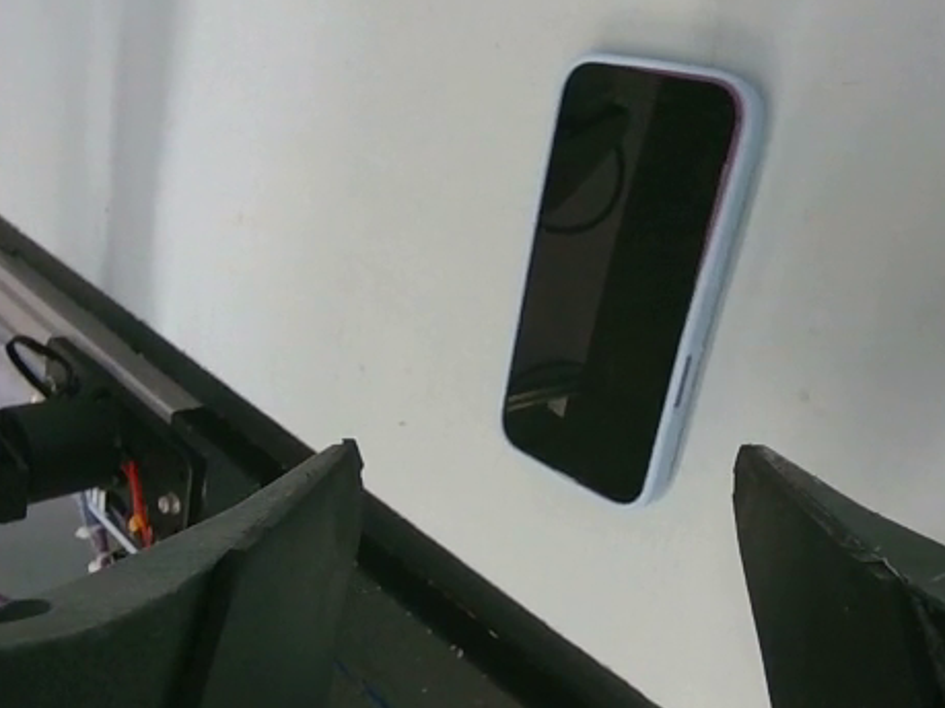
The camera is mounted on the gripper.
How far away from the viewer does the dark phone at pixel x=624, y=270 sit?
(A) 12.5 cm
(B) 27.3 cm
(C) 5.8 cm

(B) 27.3 cm

